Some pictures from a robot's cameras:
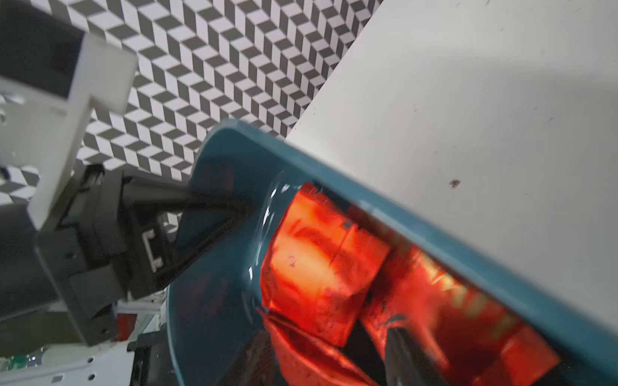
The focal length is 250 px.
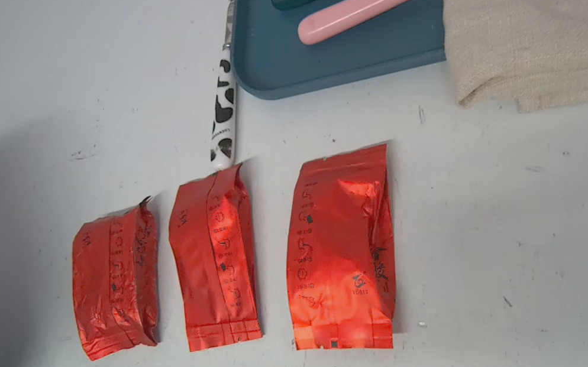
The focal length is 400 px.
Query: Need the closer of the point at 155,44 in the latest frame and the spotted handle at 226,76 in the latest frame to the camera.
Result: The spotted handle at 226,76 in the latest frame
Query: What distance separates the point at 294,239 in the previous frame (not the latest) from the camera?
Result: About 5.1 in
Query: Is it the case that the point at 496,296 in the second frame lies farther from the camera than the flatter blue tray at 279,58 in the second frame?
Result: No
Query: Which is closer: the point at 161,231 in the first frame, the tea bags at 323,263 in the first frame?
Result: The tea bags at 323,263 in the first frame
